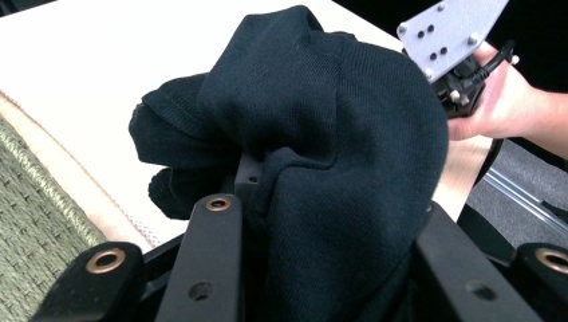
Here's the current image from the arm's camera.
how much behind the spot at (361,73) is the spot at (68,184)
No need to be exact. Reply in plain English.
The distance from the camera to the spot at (68,184) exceeds that to the spot at (361,73) by 20 cm.
What's the range from the camera to the spot at (311,238)? No need to be exact. Reply in plain English.
Looking through the camera, the spot at (311,238) is about 7 cm away.
Tell me if the spot at (422,150) is nearer to the camera than 10 cm.
Yes.
I'm checking: the spot at (354,197) further than 15 cm from the camera?
No.
How much distance lies between the spot at (27,32) and the spot at (311,238), point to point? No need to be exact. Reply in plain English.
Taking depth into account, the spot at (27,32) and the spot at (311,238) are 48 cm apart.
